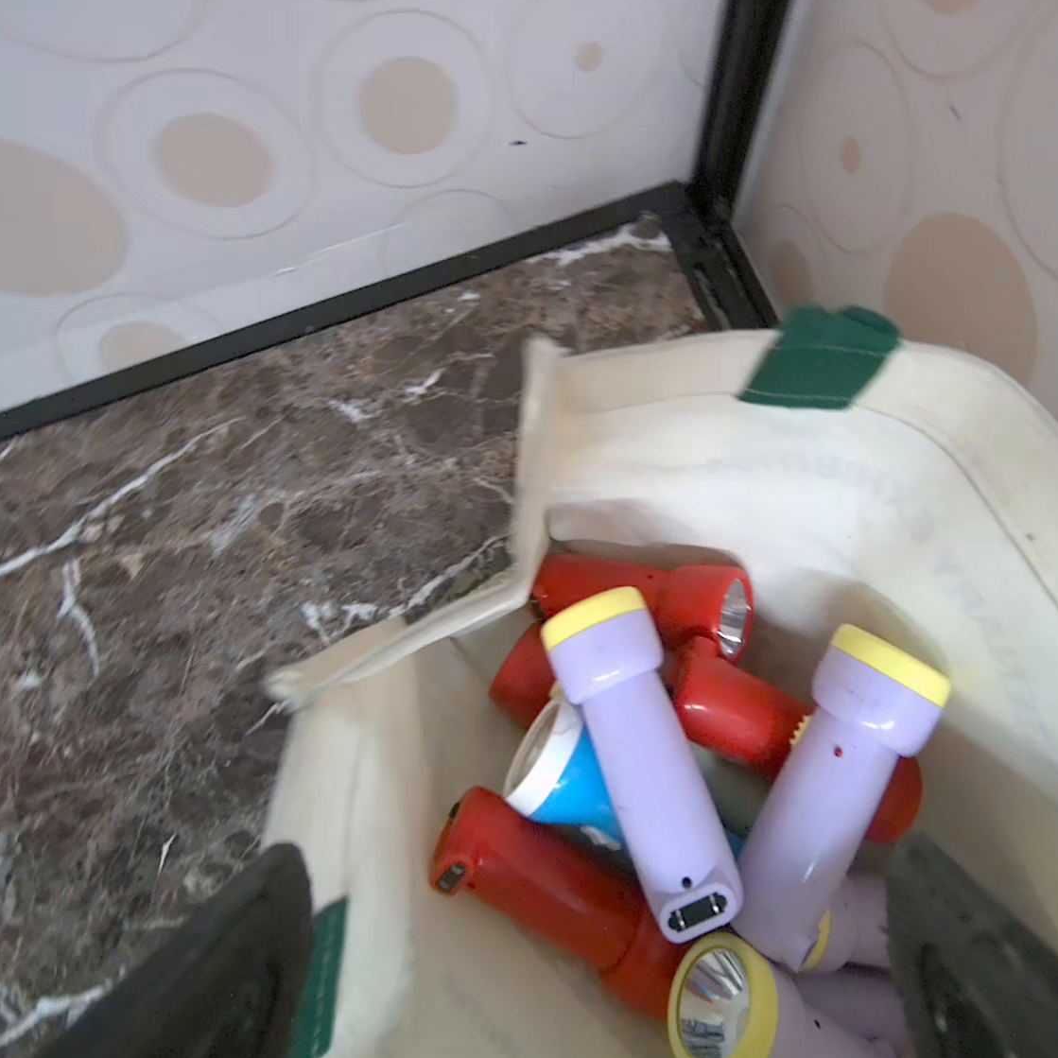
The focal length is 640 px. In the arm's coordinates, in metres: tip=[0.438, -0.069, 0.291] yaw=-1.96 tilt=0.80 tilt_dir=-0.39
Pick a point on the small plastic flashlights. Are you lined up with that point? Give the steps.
Small plastic flashlights: pixel (637, 735)
Going straight down, the gripper lands at: (600, 799)
Offset right in the picture ≈ 0.014 m
Offset up in the picture ≈ 0.023 m
Picture right, in the arm's axes = (cos(yaw), sin(yaw)) = (cos(-1.96), sin(-1.96)) = (-0.379, -0.925)
Picture up, in the arm's axes = (-sin(yaw), cos(yaw)) = (0.925, -0.379)
Move = offset right × picture right + offset up × picture up = 0.014 × (-0.379, -0.925) + 0.023 × (0.925, -0.379) = (0.016, -0.022) m
Target = tip + move = (0.438, -0.069) + (0.016, -0.022) = (0.454, -0.091) m
Length of the move = √(0.016² + (-0.022)²) = 0.027 m
Lined up (within 0.02 m)? 0.027 ≥ 0.02, so no
